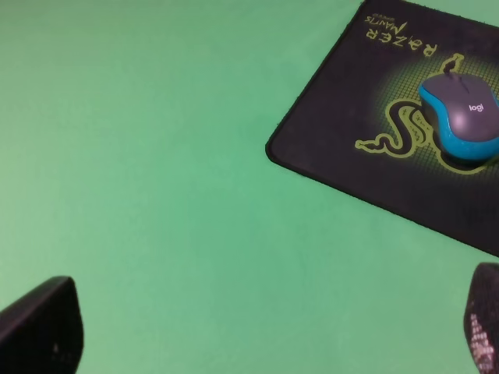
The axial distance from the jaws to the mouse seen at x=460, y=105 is 0.287 m.
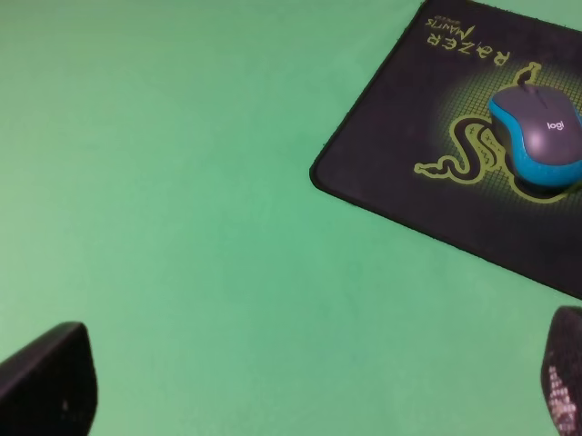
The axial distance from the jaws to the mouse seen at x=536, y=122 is 0.287 m.
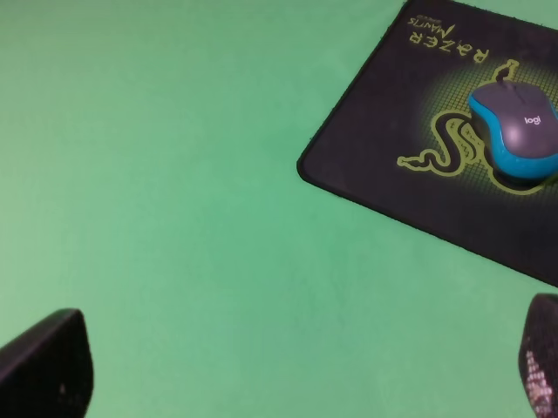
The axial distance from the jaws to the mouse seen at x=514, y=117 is 0.286 m.
